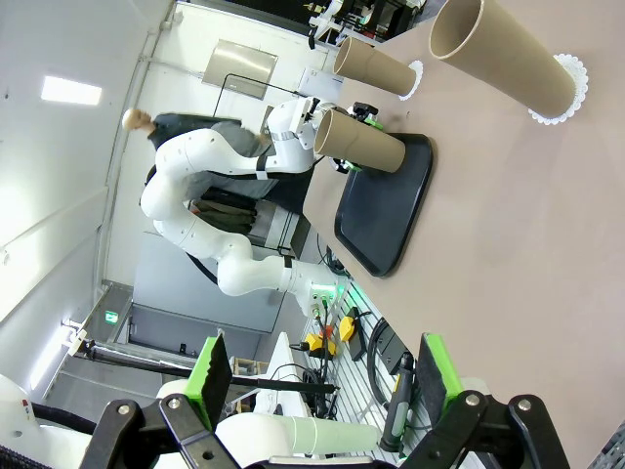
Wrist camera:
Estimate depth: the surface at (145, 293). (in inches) roughly 167.9in
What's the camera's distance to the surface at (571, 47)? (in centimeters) roughly 28.6cm
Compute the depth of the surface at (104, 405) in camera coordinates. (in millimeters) roughly 2502mm
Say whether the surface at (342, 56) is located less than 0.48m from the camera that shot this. no
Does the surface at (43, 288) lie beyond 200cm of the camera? yes
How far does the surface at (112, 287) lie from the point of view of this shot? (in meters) roughly 4.371m
